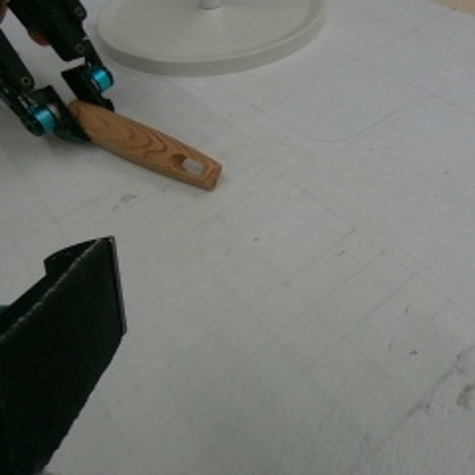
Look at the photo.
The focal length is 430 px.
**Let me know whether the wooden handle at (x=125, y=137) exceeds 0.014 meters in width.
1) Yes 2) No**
1

